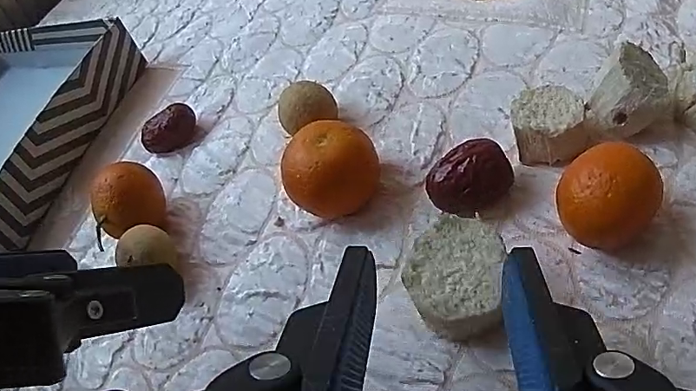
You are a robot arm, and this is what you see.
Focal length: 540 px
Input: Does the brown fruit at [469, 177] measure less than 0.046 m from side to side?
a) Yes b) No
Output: a
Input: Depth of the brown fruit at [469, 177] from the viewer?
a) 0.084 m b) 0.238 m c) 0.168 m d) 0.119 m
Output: c
